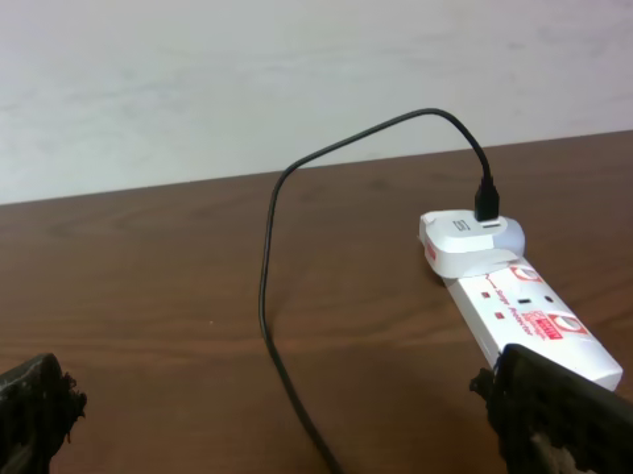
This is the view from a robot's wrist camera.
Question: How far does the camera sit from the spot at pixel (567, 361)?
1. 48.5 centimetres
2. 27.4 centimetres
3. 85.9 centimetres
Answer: 2.

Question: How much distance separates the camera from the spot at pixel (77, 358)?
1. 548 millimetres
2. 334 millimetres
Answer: 2.

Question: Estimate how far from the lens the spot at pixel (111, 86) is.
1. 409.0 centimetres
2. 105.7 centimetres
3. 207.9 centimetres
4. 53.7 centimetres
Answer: 4.

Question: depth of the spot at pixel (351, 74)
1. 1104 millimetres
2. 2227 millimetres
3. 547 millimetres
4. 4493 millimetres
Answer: 3.

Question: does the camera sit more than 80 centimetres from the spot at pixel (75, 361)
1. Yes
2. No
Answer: 2.

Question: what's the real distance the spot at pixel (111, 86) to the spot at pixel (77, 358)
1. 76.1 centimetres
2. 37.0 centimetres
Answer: 2.

